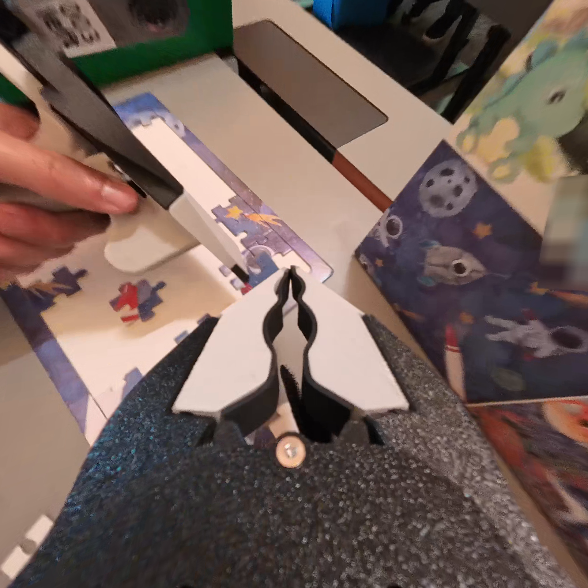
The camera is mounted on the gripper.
Q: Distance from the spot at pixel (64, 472) to the spot at pixel (233, 9)?
A. 5.4 inches B. 11.1 inches C. 22.8 inches D. 46.8 inches
A: C
Q: What is the range offset of the spot at pixel (446, 96) behind the spot at pixel (261, 381)?
A. 57.5 inches B. 82.7 inches
A: A
Q: From the camera's point of view, is the spot at pixel (64, 472) or the spot at pixel (233, 9) farther away?
A. the spot at pixel (233, 9) B. the spot at pixel (64, 472)
A: A
Q: Along the viewing direction, how far away is the spot at pixel (453, 194)?
A. 3.4 inches B. 5.7 inches C. 2.1 inches
A: B
Q: The spot at pixel (453, 194) from the spot at pixel (261, 381), distance?
A. 6.0 inches B. 9.5 inches C. 15.3 inches
A: A
